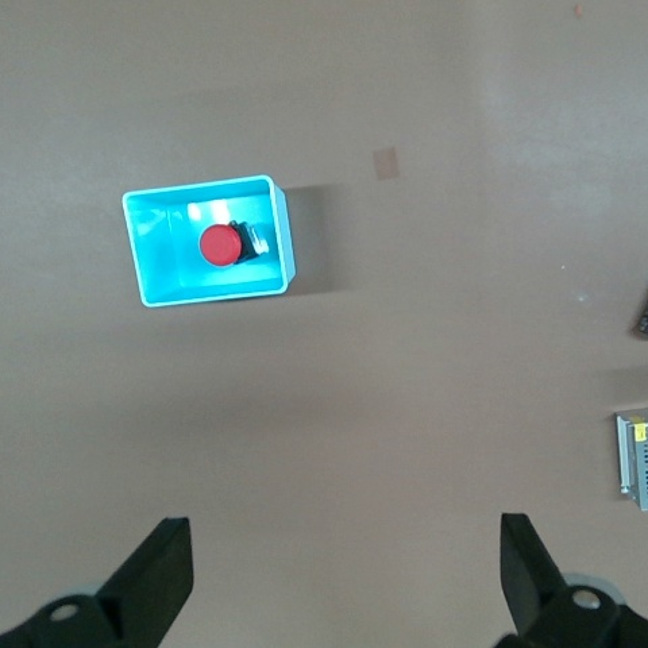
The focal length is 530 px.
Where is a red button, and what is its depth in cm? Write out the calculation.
Position in the image: (220, 239)
Opposite edges: (221, 224), (221, 265)
Apparent size = 265 - 224 = 41 px
Physical size ≈ 3.7 cm
Depth = focal length · physical size / apparent size = 530 · 3.7 / 41 = 47.8 cm
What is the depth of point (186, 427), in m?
0.599
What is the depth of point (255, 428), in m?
0.595
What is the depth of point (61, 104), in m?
0.538
